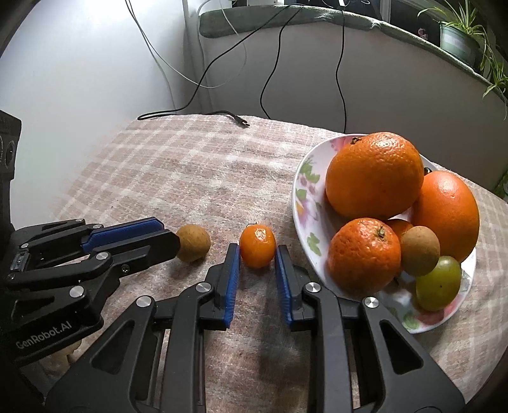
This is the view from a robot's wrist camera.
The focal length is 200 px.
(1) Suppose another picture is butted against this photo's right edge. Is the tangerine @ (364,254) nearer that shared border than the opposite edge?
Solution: yes
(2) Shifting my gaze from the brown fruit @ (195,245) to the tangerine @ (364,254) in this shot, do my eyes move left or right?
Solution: right
